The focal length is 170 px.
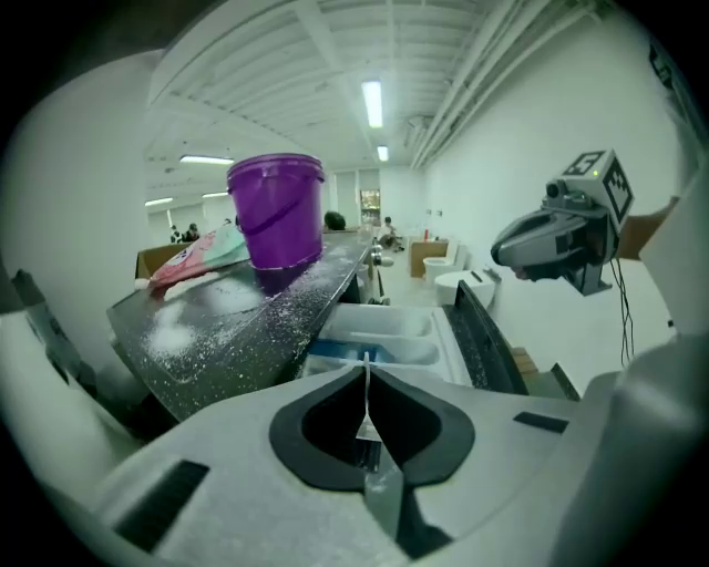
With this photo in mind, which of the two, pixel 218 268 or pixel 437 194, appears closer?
pixel 218 268

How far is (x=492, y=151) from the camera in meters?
1.345

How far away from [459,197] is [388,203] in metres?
2.745

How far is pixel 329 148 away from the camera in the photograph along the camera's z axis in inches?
138.68

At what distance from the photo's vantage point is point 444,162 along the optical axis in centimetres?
291.7

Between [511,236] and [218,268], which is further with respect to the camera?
[218,268]

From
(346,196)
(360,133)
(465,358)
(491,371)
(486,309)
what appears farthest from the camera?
(346,196)

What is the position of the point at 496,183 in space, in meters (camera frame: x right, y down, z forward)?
(1.549, -1.143, 1.408)

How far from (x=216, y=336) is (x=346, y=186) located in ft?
18.579

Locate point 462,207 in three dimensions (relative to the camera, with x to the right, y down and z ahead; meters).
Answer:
(1.685, -1.258, 2.364)

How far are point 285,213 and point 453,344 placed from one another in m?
0.263

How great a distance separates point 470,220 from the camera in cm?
214.0

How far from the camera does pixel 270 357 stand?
92mm

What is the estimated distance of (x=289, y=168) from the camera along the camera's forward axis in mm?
189

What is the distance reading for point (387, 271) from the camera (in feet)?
10.792

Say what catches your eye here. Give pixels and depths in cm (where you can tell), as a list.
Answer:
- white detergent drawer [382, 332]
- purple bucket [277, 210]: 20.5 cm

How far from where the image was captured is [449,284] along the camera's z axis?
5.365 ft

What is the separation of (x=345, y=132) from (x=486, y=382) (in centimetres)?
413.5
